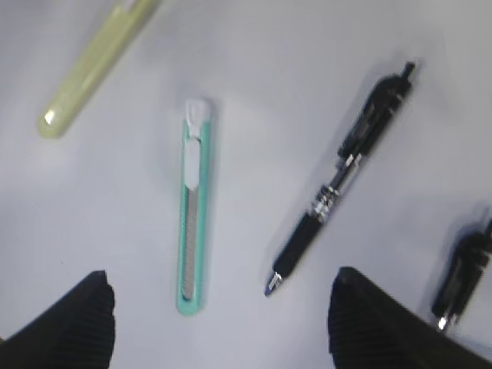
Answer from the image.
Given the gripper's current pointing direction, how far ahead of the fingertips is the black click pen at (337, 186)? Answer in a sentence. Along the tool axis, the black click pen at (337, 186) sits beyond the tool tip by 114 mm.
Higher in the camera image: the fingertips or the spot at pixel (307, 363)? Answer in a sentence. In the camera image, the fingertips appear higher than the spot at pixel (307, 363).
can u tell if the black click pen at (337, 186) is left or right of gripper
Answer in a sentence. To bring the tool in line with the black click pen at (337, 186), nudge it right.
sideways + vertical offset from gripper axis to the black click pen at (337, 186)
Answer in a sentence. To line the gripper up with the black click pen at (337, 186) in its own frame, it should move 69 mm to the right and 22 mm down.
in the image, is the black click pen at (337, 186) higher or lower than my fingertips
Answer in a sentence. In the image, the black click pen at (337, 186) appears higher than the fingertips.
